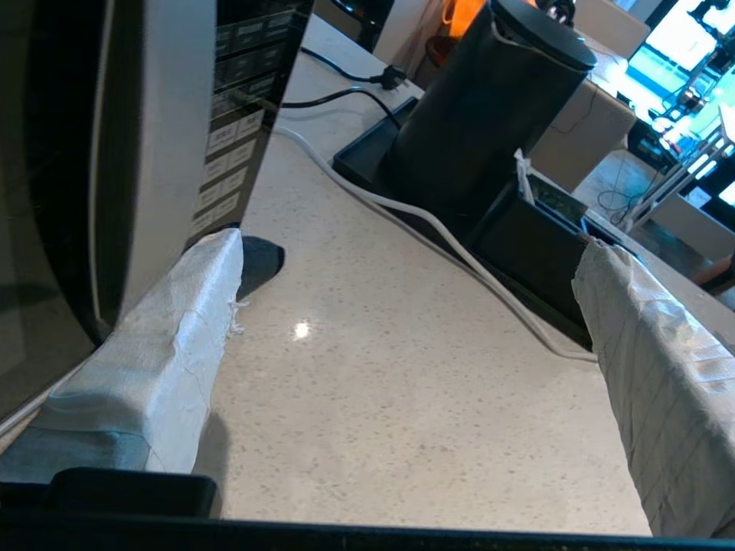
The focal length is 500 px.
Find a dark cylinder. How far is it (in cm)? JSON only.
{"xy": [519, 63], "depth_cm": 42.5}
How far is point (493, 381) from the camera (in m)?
0.434
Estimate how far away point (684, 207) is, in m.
2.123
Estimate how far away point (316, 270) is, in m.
0.439
